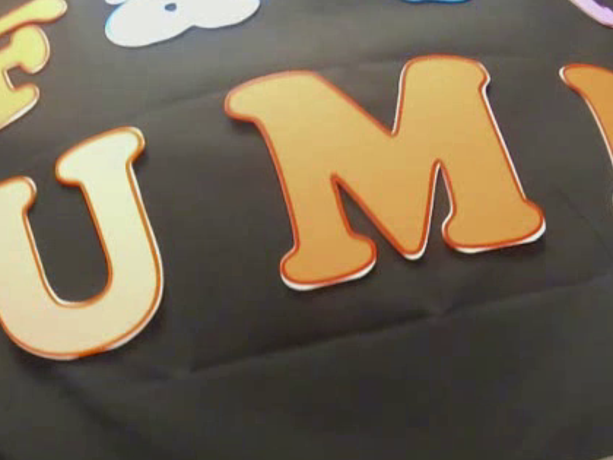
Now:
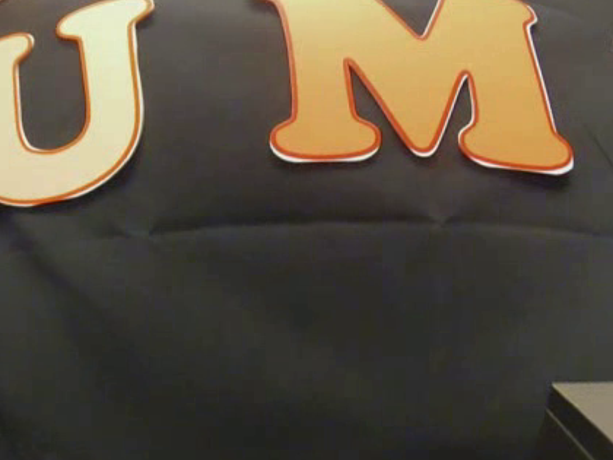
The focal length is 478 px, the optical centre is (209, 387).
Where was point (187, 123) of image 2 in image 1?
[200, 259]
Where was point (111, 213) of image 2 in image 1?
[152, 359]
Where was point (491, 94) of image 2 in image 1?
[463, 177]
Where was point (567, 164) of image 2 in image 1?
[540, 227]
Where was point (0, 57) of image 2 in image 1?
[6, 205]
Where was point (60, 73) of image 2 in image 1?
[71, 222]
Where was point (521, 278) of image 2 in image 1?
[518, 345]
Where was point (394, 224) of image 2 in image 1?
[402, 325]
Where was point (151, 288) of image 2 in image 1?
[202, 416]
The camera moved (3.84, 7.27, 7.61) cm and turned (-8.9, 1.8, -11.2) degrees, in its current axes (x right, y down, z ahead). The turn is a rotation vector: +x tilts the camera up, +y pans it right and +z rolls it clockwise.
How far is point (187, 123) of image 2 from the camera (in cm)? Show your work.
Same point in image 1: (200, 259)
Lens distortion: too large to triangulate
Depth: about 43.8 cm
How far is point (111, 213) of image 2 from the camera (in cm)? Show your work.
Same point in image 1: (152, 359)
Lens distortion: too large to triangulate
Depth: about 50.2 cm
